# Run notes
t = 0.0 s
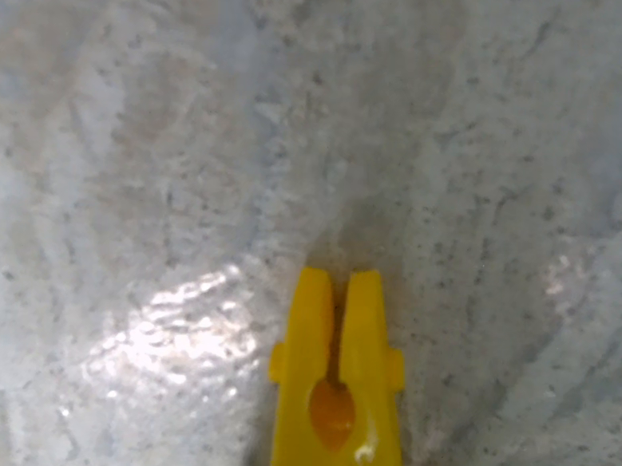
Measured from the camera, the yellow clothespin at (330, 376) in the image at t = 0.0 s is eight centimetres away.
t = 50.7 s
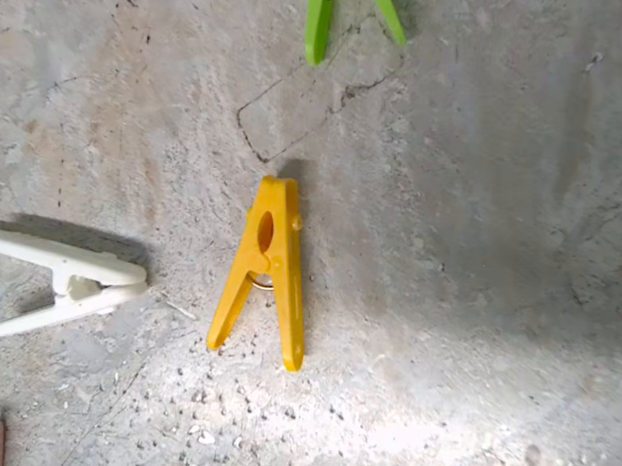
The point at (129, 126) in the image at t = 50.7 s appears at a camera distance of nineteen centimetres.
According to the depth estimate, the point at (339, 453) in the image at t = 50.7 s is eighteen centimetres from the camera.
